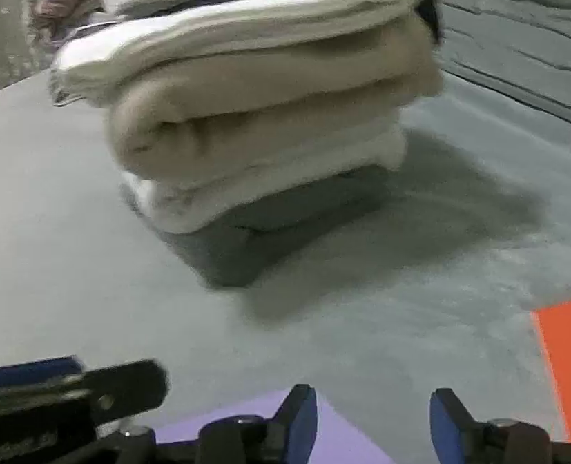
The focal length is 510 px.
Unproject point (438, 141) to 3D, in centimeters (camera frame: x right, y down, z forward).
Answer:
(12.6, -7.8, 41.5)

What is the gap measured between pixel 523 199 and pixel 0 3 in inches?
94.89

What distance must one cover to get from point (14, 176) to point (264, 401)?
0.516 metres

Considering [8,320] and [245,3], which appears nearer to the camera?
[245,3]

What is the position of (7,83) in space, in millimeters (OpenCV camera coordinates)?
(-1311, -702, 2085)

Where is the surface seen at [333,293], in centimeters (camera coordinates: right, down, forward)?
(2.7, 3.4, 28.6)

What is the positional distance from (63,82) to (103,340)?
15.2 cm

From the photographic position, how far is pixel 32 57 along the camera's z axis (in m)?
2.086

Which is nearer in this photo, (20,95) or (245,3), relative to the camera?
(245,3)

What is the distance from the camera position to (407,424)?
200 millimetres

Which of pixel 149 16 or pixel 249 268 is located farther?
pixel 149 16

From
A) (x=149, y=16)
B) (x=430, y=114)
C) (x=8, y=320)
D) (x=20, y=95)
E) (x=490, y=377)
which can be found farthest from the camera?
(x=20, y=95)

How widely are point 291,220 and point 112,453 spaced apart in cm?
24.7

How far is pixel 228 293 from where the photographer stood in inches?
12.34

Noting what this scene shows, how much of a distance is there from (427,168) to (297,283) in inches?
5.99

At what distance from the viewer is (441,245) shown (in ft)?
0.989

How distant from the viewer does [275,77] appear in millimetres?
244

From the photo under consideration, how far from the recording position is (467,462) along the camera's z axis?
3.43 inches

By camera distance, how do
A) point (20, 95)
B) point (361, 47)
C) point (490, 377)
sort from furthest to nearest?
point (20, 95)
point (361, 47)
point (490, 377)

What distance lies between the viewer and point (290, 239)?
0.330 meters

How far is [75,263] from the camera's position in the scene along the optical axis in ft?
1.240

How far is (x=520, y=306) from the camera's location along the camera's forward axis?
242 millimetres

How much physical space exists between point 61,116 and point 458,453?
862mm
